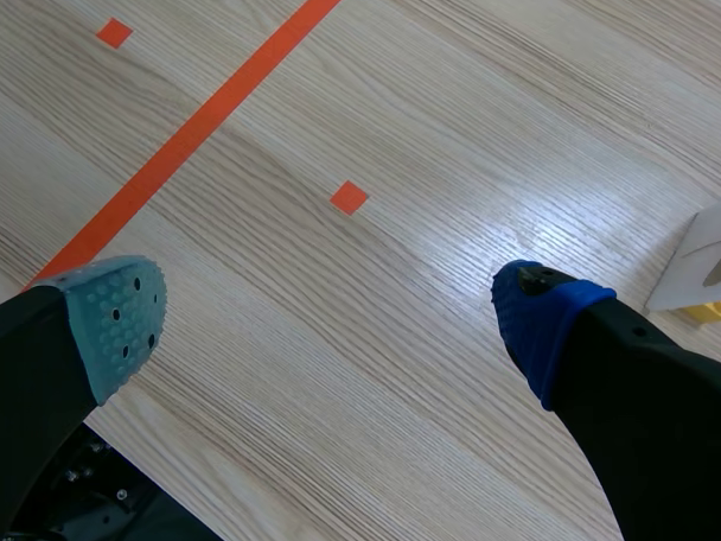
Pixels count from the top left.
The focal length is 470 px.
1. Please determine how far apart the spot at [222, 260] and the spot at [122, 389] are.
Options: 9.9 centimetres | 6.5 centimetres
9.9 centimetres
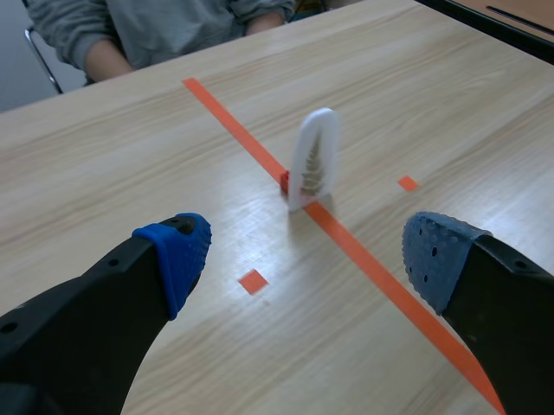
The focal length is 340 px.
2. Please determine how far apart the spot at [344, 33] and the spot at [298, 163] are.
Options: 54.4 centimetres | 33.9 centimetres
33.9 centimetres
